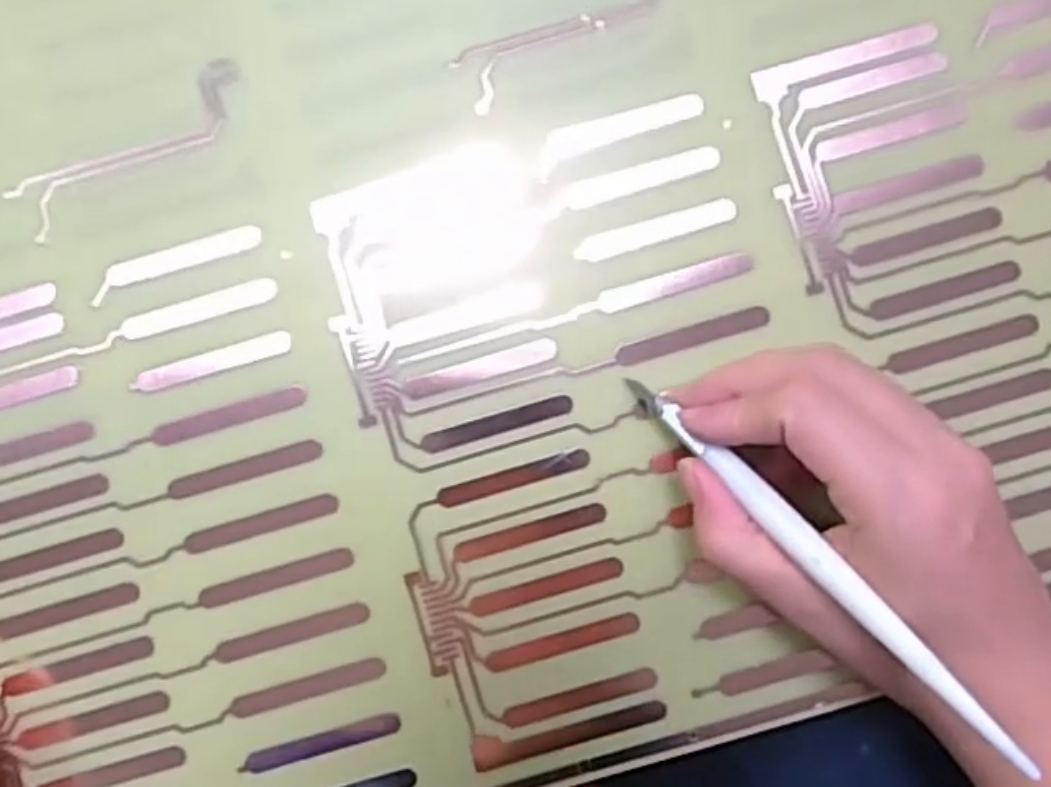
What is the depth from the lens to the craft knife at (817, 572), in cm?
26.6
